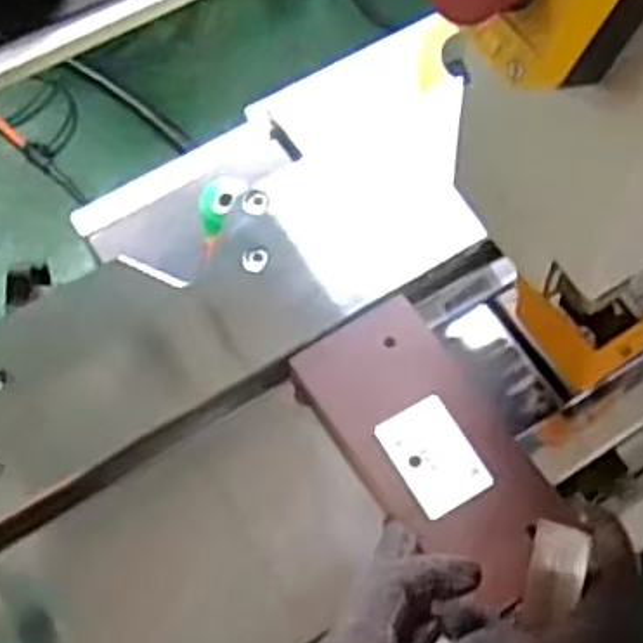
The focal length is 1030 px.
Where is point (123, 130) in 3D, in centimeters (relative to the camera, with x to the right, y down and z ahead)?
(-34.4, -33.4, 185.0)

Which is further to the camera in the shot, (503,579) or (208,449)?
(208,449)

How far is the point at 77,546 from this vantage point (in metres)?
2.427

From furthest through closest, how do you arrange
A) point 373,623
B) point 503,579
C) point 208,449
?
point 208,449 → point 503,579 → point 373,623

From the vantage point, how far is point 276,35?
1.906 meters

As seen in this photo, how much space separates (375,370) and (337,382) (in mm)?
23

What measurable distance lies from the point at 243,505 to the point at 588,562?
79.95 inches

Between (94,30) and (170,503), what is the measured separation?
2050mm

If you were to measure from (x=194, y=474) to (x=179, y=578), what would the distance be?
0.810ft

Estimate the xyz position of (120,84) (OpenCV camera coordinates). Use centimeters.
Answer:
(-35.6, -42.4, 188.4)

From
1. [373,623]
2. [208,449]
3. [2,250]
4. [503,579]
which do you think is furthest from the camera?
[208,449]

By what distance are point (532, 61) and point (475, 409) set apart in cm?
24.0

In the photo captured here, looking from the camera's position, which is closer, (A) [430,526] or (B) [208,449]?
(A) [430,526]

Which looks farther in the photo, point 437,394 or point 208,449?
point 208,449

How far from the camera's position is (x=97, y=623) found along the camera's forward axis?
96.93 inches

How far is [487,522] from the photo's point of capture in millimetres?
541

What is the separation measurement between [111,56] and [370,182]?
996mm

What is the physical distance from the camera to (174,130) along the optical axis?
186.9 centimetres

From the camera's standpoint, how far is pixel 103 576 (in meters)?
2.451

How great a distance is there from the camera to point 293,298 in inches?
24.15

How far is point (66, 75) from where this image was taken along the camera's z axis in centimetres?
190.3

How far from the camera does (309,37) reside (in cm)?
188.5

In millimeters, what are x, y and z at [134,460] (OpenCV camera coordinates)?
(-106, 79, 602)
